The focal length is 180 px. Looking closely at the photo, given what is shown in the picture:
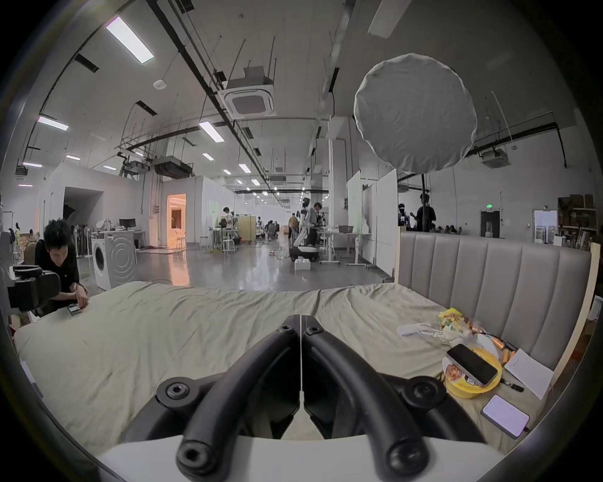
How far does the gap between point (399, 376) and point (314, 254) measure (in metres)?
3.827

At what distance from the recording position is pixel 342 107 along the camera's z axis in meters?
4.678

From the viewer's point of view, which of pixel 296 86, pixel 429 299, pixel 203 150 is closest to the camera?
pixel 429 299

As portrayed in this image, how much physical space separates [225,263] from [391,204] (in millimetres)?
3858

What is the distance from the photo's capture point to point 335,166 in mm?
5874

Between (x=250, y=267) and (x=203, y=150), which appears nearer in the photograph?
(x=250, y=267)

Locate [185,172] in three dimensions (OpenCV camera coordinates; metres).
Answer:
(-4.733, -2.794, 5.893)

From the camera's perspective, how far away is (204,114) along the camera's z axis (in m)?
3.663

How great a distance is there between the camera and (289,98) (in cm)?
435.0

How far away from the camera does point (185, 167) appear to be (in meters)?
5.820

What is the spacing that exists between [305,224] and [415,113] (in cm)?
355.9

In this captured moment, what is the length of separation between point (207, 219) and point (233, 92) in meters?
5.355

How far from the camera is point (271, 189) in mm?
7309

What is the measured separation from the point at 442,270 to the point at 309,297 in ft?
2.334

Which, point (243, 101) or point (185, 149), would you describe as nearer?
point (243, 101)

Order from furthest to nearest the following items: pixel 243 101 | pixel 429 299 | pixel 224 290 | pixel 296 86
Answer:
1. pixel 296 86
2. pixel 243 101
3. pixel 224 290
4. pixel 429 299

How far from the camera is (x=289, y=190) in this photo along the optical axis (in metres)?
7.262

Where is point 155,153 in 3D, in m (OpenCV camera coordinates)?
(-5.902, -3.562, 5.027)

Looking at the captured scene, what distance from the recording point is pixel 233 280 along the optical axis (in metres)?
2.867

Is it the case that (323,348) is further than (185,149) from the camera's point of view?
No

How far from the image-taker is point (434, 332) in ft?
1.577

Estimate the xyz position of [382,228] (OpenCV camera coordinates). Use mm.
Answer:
(1492, -236, 3101)

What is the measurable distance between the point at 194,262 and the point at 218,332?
432.9 cm
